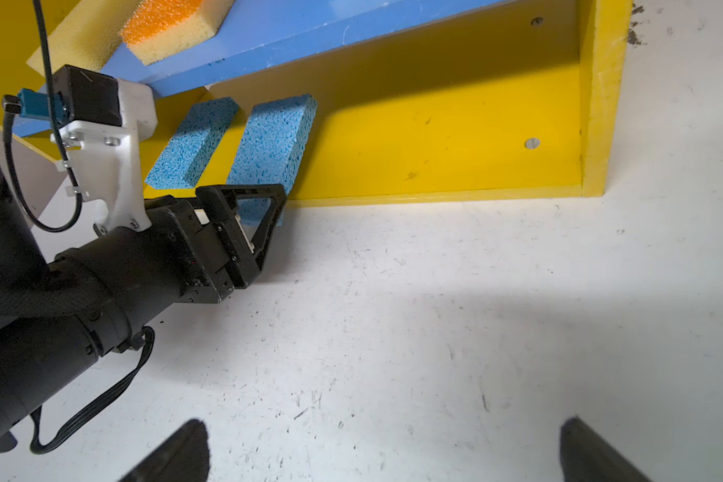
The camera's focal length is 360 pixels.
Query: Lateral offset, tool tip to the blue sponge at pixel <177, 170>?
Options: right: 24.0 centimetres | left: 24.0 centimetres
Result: left: 24.0 centimetres
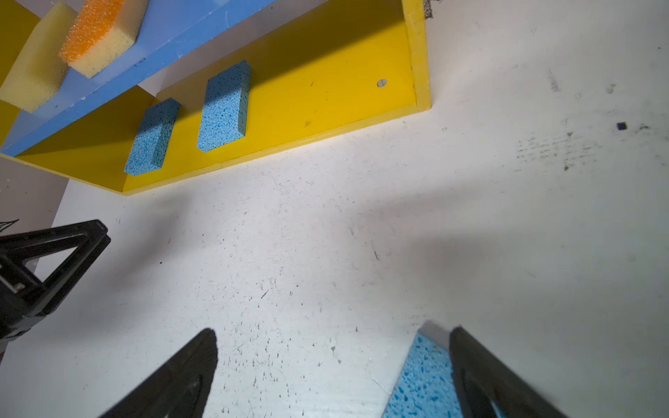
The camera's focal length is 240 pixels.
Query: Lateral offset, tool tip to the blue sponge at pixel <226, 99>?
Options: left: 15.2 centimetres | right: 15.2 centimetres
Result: left: 15.2 centimetres
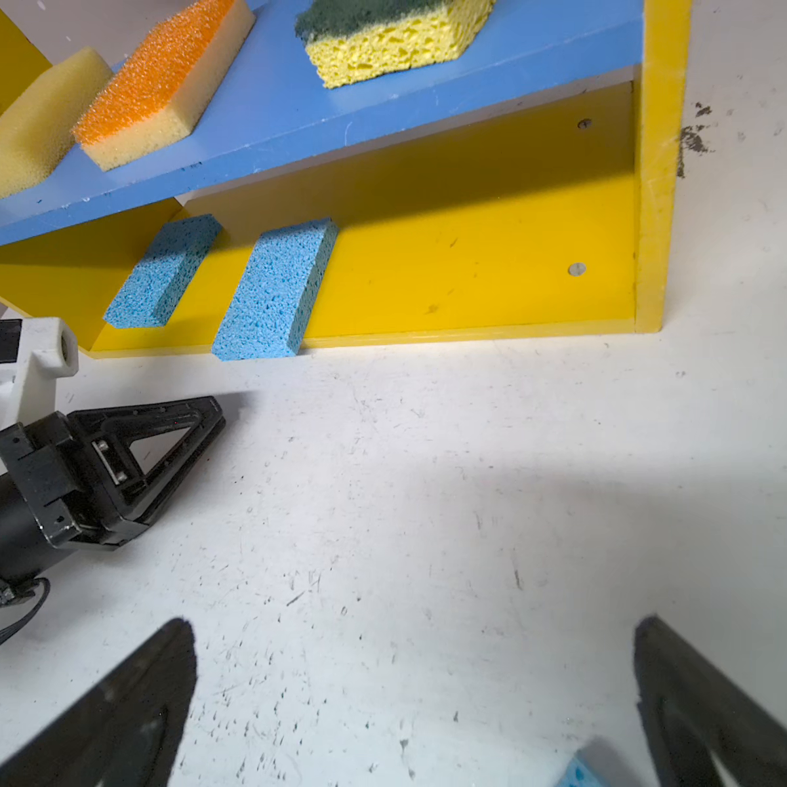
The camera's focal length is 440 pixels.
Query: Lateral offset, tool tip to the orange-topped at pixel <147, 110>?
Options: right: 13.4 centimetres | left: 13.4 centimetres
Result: left: 13.4 centimetres
